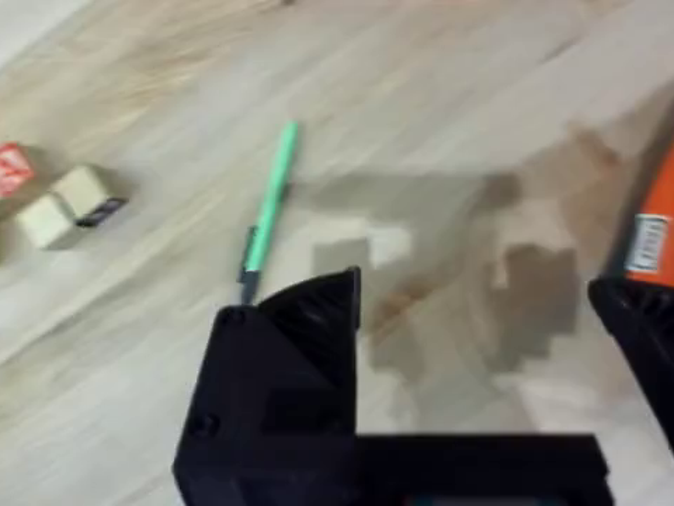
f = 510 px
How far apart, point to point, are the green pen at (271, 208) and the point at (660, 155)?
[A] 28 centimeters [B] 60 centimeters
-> A
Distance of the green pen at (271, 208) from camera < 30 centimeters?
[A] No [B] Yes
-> A
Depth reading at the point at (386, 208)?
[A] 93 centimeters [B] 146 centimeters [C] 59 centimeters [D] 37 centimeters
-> D
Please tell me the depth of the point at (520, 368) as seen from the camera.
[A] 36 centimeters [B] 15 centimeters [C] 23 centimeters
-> A
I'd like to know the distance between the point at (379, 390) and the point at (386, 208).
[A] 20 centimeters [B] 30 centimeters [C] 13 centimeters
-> C
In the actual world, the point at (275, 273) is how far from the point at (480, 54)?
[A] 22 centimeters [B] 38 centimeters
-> A
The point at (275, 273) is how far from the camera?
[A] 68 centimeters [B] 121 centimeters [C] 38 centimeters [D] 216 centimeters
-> C
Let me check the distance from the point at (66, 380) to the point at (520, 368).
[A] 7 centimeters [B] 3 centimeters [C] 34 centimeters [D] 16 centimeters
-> C
